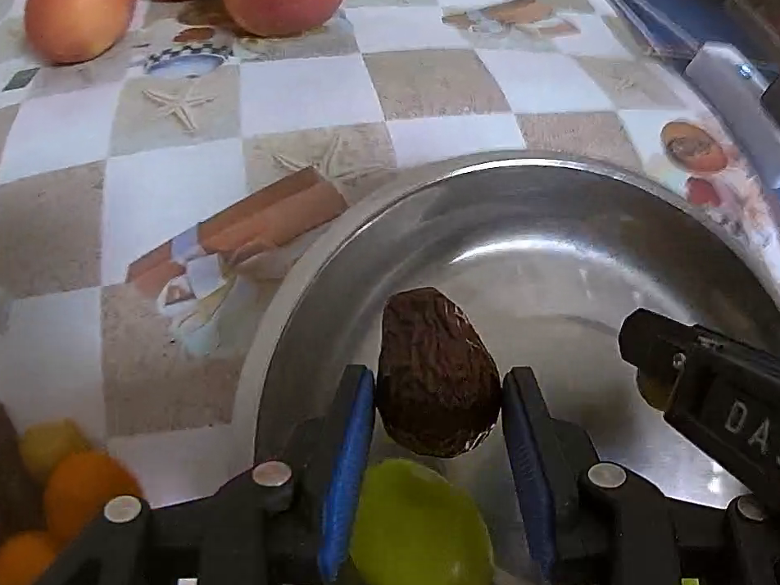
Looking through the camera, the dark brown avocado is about one hundred thirteen millimetres away.
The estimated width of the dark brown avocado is thirty millimetres.
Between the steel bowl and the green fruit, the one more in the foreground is the green fruit.
